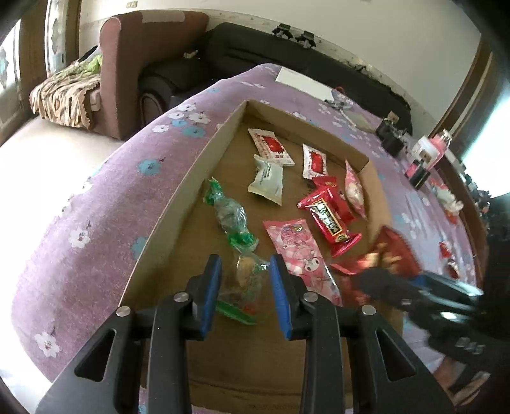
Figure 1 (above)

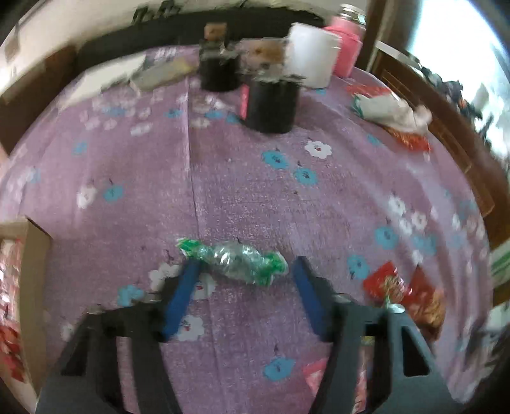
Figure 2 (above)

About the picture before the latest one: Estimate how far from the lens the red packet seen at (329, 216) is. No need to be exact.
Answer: 17 centimetres
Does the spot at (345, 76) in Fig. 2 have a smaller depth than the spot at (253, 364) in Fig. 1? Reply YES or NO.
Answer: NO
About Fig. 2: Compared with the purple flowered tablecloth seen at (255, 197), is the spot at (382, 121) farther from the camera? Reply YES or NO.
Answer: YES
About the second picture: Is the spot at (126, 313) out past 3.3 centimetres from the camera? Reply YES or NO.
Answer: YES
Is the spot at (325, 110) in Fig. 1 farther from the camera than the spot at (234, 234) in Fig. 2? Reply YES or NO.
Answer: YES
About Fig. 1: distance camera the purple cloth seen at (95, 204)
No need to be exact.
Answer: 13 centimetres
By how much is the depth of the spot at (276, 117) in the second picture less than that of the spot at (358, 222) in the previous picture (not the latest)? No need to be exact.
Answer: 3 centimetres
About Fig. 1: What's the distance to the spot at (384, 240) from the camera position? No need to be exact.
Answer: 12 centimetres
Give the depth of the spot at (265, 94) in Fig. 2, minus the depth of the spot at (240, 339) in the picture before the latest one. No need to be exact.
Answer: 5 centimetres
